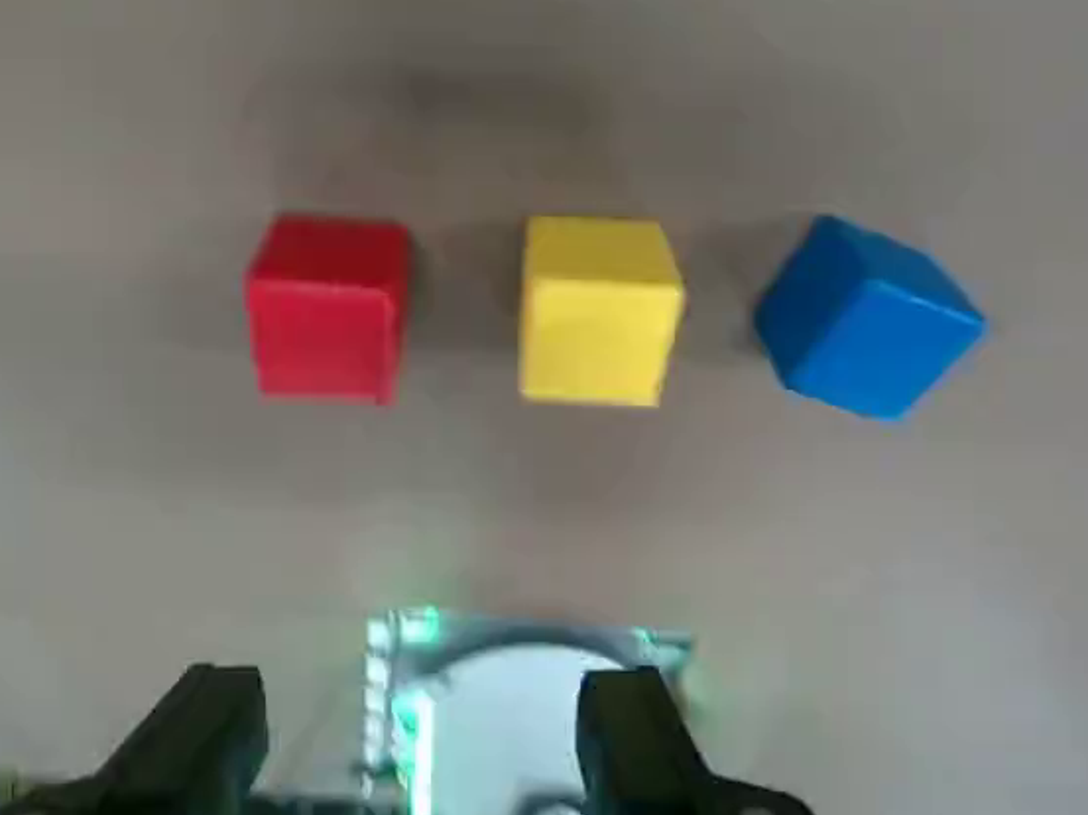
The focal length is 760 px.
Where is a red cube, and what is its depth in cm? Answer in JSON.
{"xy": [329, 306], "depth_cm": 24.9}
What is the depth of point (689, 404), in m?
0.339
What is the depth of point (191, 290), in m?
0.306
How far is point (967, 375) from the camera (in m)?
0.324
